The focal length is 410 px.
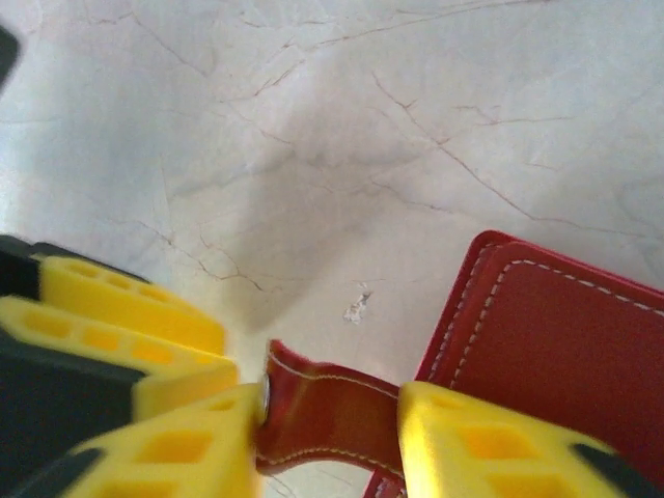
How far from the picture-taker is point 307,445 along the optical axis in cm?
9.0

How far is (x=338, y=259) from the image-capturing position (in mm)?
126

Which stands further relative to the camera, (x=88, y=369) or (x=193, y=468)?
(x=88, y=369)

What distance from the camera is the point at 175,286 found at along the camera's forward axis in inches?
6.59

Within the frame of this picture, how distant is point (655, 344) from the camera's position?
7.5 cm

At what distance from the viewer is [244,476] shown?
75 mm

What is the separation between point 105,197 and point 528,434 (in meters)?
0.20

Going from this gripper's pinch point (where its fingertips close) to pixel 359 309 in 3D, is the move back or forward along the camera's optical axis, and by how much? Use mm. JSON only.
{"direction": "forward", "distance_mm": 30}

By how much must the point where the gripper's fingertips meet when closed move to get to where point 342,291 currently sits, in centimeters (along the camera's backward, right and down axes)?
(-3.3, 0.3, -2.3)

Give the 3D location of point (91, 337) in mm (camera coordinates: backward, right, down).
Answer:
(-97, -57, 21)

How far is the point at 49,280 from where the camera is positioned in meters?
0.12

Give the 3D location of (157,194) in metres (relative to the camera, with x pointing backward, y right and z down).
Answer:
(-0.172, -0.072, -0.024)

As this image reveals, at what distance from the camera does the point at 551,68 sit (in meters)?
0.09

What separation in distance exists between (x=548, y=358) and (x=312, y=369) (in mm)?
48

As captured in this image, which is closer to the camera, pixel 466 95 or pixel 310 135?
pixel 466 95

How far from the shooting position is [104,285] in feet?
0.42

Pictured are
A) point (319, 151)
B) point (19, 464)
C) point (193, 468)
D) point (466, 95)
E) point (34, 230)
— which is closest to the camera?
point (193, 468)

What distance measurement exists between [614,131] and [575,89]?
0.01m

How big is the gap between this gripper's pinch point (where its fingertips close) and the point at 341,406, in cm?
0.2

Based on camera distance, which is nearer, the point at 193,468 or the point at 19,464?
the point at 193,468

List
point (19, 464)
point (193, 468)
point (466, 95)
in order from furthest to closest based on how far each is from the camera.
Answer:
point (466, 95), point (19, 464), point (193, 468)

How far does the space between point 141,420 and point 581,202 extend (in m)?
0.11

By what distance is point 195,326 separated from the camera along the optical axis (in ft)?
0.47

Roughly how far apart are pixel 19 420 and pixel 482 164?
0.380 feet

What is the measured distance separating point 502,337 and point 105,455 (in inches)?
2.96

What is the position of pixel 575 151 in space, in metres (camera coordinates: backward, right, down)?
(-0.092, 0.057, -0.022)

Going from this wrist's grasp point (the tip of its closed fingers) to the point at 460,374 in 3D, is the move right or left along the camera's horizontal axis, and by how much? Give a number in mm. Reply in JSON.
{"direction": "right", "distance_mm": 28}
